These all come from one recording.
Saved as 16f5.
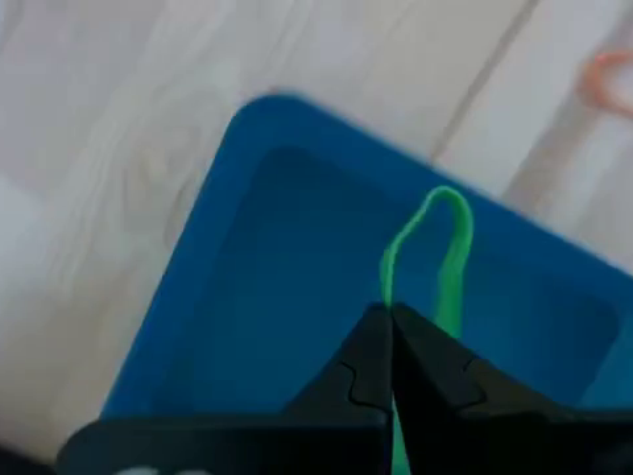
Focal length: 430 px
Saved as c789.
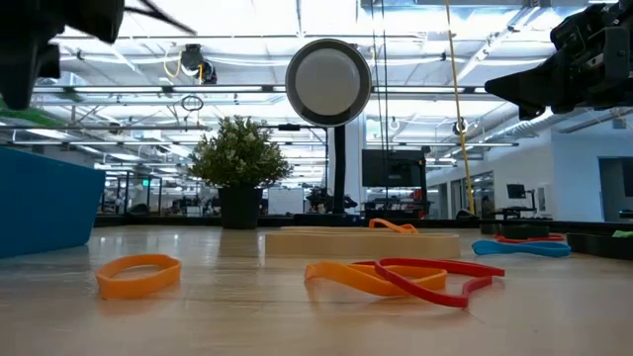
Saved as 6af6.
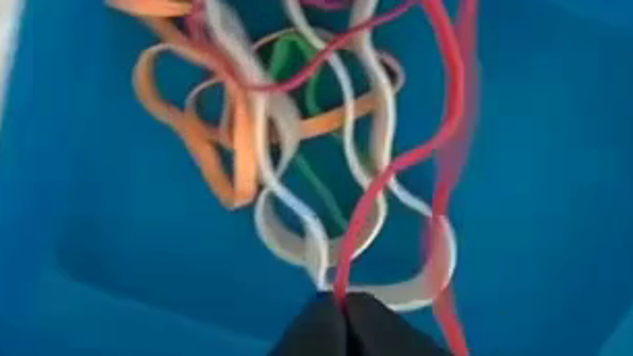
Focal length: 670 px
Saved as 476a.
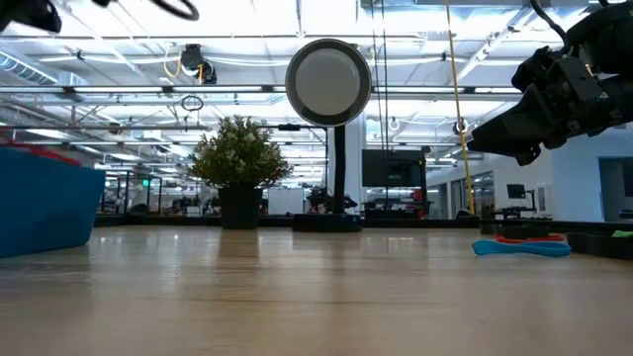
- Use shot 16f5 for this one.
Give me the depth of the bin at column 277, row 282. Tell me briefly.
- Roughly 22 cm from the viewpoint.
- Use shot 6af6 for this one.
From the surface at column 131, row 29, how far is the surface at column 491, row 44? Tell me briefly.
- Just about 12 cm.
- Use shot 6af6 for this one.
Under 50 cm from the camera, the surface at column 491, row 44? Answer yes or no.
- yes
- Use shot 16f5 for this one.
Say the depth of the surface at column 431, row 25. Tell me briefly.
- About 20 cm from the camera.
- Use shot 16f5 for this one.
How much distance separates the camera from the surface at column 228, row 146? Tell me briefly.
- Maybe 15 cm.
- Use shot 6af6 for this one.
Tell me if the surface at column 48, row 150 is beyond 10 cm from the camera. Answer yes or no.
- yes
